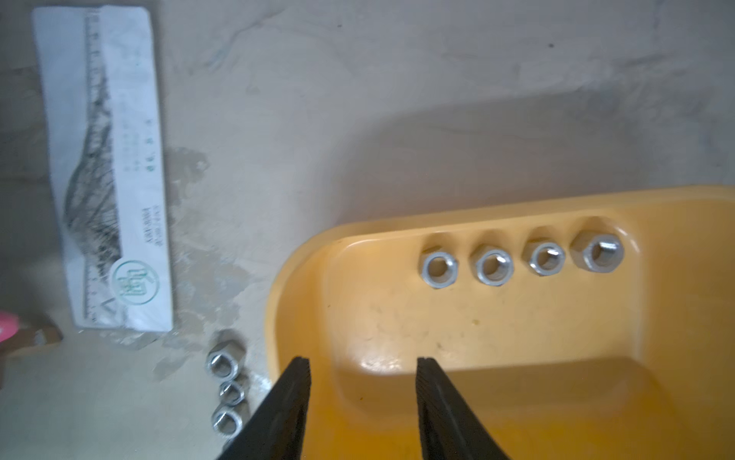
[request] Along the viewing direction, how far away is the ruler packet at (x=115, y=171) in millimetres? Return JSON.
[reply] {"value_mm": 183}
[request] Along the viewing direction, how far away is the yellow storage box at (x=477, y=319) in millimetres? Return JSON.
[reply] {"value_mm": 186}
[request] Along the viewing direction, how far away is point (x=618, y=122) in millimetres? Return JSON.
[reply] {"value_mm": 169}
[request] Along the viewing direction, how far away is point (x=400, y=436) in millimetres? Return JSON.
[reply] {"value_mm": 188}
